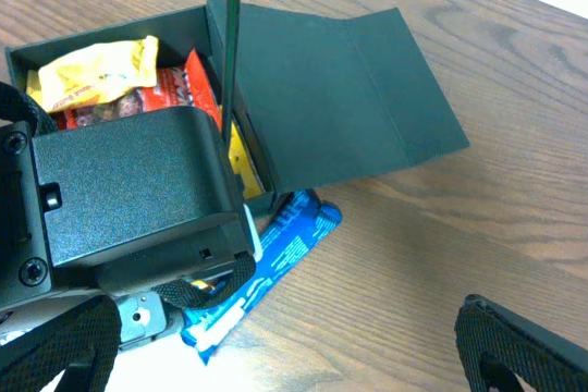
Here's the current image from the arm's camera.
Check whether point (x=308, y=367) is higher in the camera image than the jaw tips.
no
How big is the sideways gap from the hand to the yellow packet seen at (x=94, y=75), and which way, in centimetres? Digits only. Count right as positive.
-17.1
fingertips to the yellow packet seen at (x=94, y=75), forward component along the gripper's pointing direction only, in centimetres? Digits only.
25.6
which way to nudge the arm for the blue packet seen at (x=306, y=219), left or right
right
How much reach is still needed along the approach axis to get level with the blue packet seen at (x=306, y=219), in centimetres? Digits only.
21.0
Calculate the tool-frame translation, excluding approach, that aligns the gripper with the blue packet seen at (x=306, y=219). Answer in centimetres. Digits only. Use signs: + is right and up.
2.0, -8.2
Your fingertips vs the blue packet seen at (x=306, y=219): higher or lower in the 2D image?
lower
